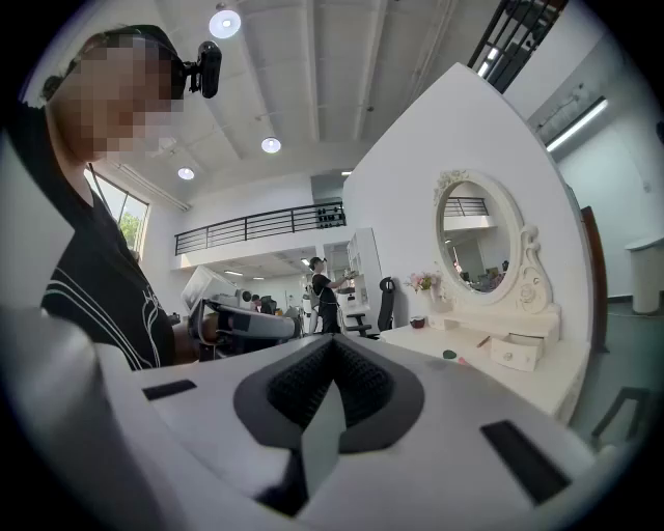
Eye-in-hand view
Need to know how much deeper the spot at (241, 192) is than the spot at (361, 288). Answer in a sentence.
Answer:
The front-to-back separation from the spot at (361, 288) back to the spot at (241, 192) is 1.68 meters.
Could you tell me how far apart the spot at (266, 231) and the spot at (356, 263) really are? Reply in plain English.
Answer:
Straight-line distance, the spot at (266, 231) to the spot at (356, 263): 2.87 meters.
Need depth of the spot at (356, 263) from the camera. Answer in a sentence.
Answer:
In this image, the depth of the spot at (356, 263) is roughly 2.47 meters.
